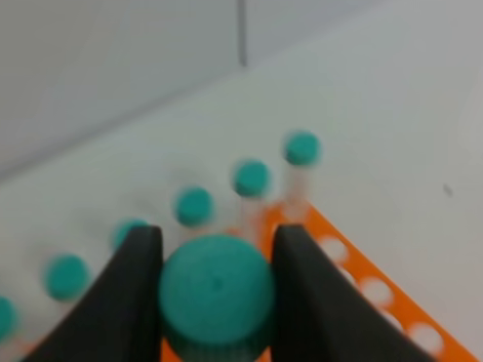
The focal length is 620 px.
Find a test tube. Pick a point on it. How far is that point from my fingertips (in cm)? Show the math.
Where the fingertips would meet: at (218, 271), depth ~ 12.4 cm
Test tube: at (214, 290), depth ~ 10.7 cm
Forward = object depth - fingertip depth = 10.7 - 12.4 = -1.7 cm
Right of the fingertips ~ -0.1 cm
Down from the fingertips ~ -0.1 cm
Distance = sqrt(forward**2 + right**2 + down**2) = sqrt((-1.7)**2 + (-0.1)**2 + (-0.1)**2) = 1.7 cm
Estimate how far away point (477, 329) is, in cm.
38.6
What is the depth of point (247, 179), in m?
0.332
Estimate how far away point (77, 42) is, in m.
0.464
